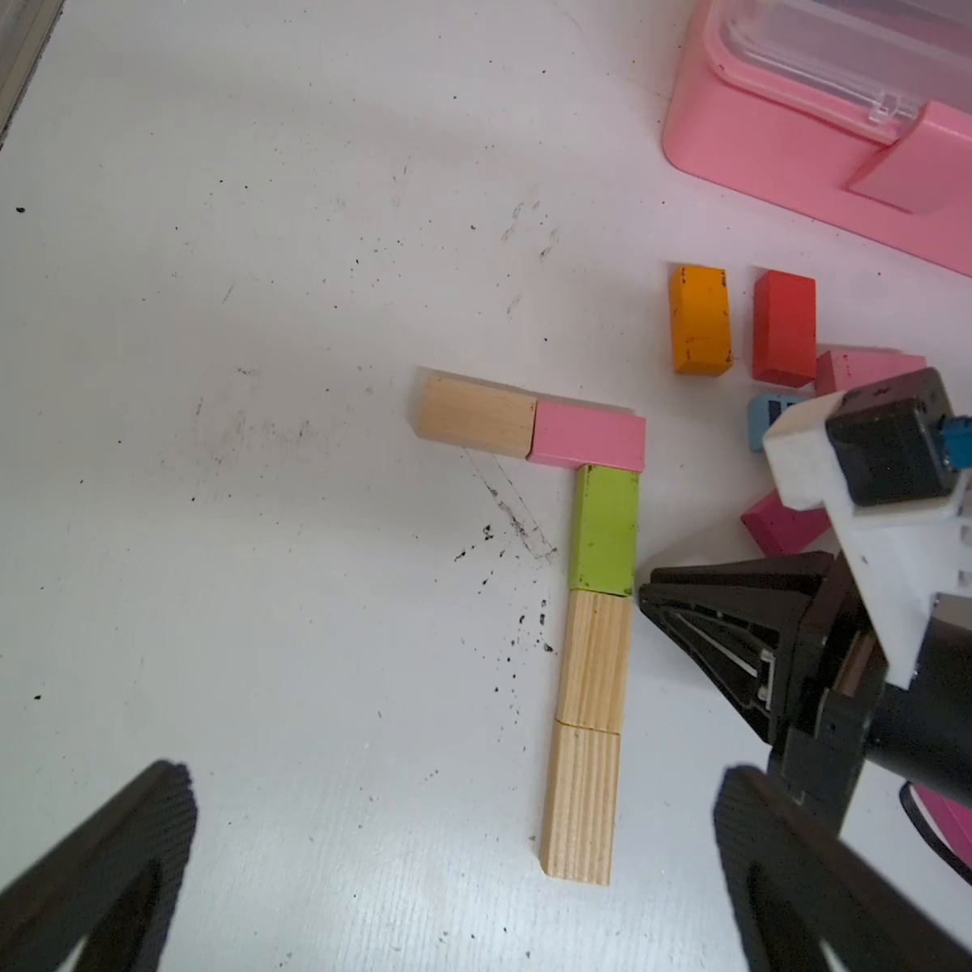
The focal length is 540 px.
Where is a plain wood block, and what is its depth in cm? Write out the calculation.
Pixel: (586, 754)
Endpoints: (546, 800), (615, 807)
Size in the image = sqrt((615 - 546)**2 + (807 - 800)**2) = 69 px
True size ~ 3.2 cm
Distance = focal length * true size / size in the image = 540 * 3.2 / 69 = 25.0 cm
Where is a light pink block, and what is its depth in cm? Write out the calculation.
Pixel: (581, 436)
Endpoints: (535, 430), (645, 449)
Size in the image = sqrt((645 - 535)**2 + (449 - 430)**2) = 112 px
True size ~ 5.9 cm
Distance = focal length * true size / size in the image = 540 * 5.9 / 112 = 28.4 cm
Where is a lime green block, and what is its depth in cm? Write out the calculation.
Pixel: (608, 488)
Endpoints: (601, 592), (609, 468)
Size in the image = sqrt((609 - 601)**2 + (592 - 468)**2) = 124 px
True size ~ 5.9 cm
Distance = focal length * true size / size in the image = 540 * 5.9 / 124 = 25.7 cm
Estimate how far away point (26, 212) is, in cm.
29.7
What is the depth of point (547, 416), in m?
0.28
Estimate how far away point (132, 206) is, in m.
0.30
